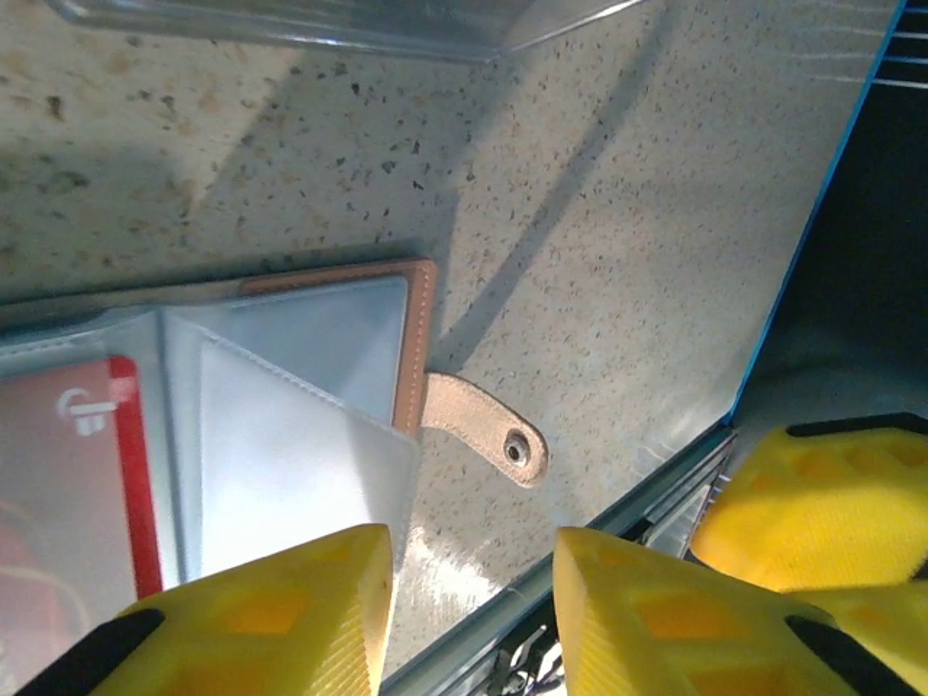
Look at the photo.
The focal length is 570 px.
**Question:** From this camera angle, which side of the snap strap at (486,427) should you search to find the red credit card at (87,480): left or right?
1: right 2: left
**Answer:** 2

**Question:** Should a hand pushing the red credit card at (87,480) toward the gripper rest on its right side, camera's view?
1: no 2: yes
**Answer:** 1

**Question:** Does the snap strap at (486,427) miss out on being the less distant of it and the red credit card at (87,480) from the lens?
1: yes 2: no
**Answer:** 1

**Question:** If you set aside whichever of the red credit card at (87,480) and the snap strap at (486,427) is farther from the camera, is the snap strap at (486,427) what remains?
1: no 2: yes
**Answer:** 1

